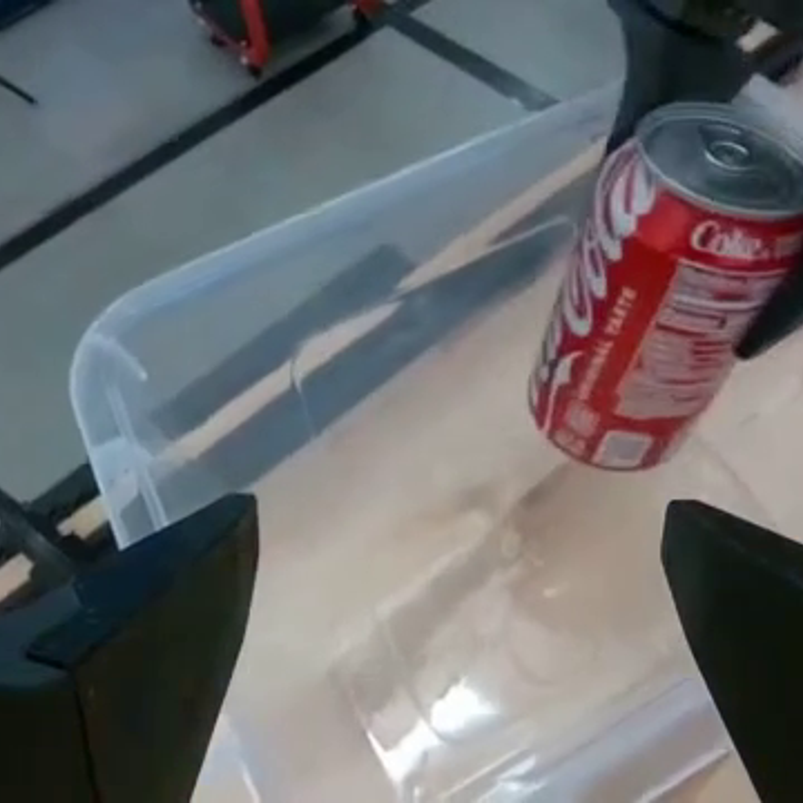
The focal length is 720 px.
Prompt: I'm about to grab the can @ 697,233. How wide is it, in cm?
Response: 5.7 centimetres

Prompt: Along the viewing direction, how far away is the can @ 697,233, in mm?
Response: 193 millimetres

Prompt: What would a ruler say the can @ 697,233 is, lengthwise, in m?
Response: 0.120 metres

